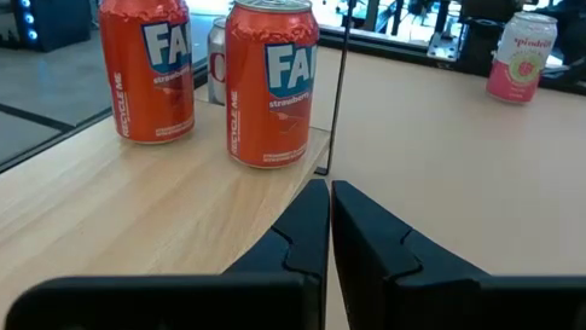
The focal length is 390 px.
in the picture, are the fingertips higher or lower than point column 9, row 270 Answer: higher
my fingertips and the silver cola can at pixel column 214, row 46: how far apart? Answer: 31.3 cm
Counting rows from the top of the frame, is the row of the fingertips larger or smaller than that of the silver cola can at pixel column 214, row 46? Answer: larger
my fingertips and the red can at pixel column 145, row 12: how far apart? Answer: 22.5 cm
